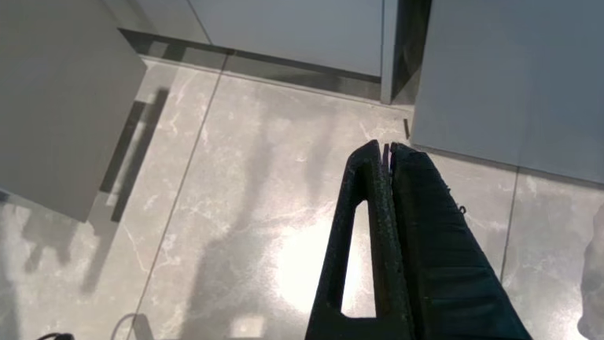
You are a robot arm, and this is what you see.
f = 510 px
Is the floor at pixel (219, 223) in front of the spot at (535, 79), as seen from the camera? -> no
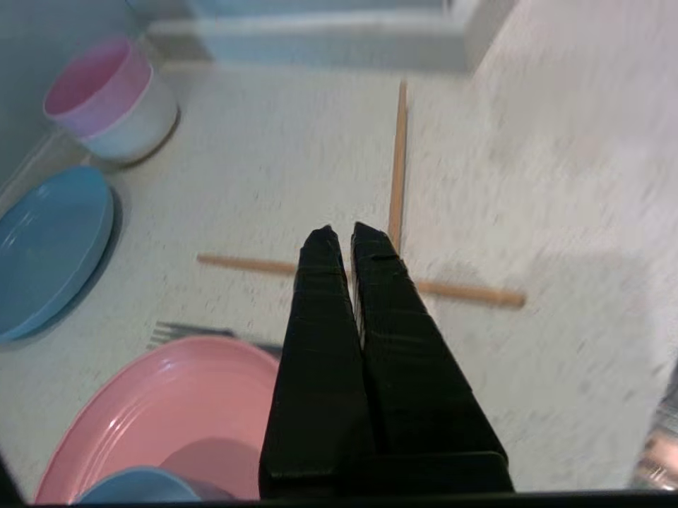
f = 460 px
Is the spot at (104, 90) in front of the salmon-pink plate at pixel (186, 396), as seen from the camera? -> no
